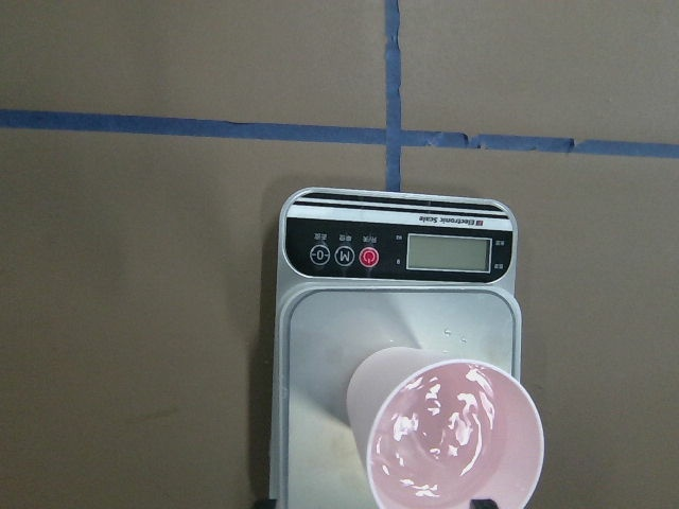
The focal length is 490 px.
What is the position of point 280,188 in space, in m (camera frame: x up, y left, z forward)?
(0.042, 0.036, 0.300)

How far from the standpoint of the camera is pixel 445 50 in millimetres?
317

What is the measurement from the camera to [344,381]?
27.9cm

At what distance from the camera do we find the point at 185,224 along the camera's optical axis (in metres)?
0.289

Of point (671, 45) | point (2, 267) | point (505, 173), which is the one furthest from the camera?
point (671, 45)

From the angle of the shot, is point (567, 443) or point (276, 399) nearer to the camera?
point (276, 399)

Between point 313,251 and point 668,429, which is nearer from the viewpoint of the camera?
point 313,251

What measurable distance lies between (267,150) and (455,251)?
0.424ft

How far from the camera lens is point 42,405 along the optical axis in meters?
0.277

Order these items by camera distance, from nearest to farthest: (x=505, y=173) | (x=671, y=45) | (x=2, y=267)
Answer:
(x=2, y=267) → (x=505, y=173) → (x=671, y=45)

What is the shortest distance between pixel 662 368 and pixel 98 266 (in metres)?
0.387

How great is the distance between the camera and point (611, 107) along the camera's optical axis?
1.123 feet

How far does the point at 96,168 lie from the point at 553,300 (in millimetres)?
301

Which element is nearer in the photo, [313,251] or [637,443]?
[313,251]

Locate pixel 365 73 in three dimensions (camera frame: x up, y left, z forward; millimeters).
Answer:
(115, -16, 307)

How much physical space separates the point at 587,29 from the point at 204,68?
257mm

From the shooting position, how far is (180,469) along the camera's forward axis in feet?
0.959

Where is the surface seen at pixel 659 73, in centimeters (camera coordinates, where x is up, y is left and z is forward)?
(13.1, -22.7, 34.9)

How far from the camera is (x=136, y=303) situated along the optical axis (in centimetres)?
28.5

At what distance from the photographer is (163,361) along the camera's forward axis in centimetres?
28.9

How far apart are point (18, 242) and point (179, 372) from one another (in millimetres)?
115

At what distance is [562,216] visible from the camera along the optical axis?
1.106 feet

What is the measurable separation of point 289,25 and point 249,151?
0.079 meters
